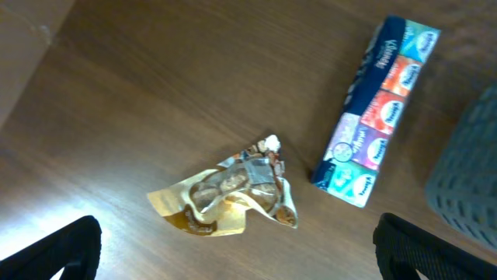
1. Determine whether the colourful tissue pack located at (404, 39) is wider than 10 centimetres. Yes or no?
no
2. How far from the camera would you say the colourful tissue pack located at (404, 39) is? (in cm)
around 34.4 centimetres
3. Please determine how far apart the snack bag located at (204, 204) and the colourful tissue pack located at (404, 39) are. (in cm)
around 36.4 centimetres
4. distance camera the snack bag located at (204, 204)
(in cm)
around 36.5 centimetres
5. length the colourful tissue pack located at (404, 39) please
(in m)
around 0.265 metres
